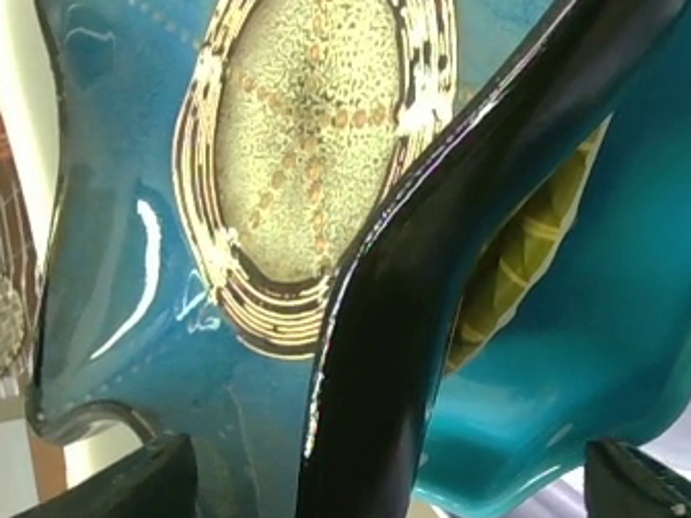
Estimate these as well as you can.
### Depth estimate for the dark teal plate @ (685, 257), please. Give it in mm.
144

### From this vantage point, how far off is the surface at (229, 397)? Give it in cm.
18.0

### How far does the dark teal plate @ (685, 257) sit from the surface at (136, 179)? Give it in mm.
143

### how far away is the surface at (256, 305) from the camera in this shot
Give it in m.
0.194

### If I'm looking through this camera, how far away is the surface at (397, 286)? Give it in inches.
4.7

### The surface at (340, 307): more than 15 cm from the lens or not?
No.

